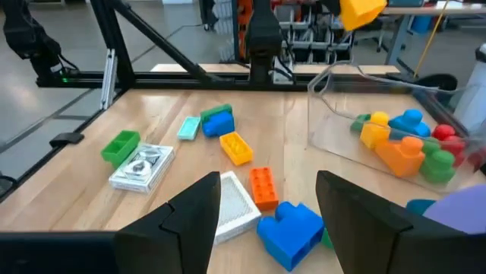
Would the green brick at column 117, row 151 have to shift to the right or to the left to be centred horizontally in the shot?
Right.
Which way along the image's horizontal axis does the blue brick at column 289, row 232 need to go to meet the green brick at column 117, row 151? Reply with left or right.
Left.
Please determine whether the orange brick at column 263, row 192 exceeds 0.1 m in straight-line distance from the gripper's fingertips.
Yep.
with the green brick at column 117, row 151 as reference, is the blue brick at column 289, row 232 up or down in the image
Down.
Toward the blue brick at column 289, row 232: does the green brick at column 117, row 151 go closer to the camera or farther from the camera?
Closer.
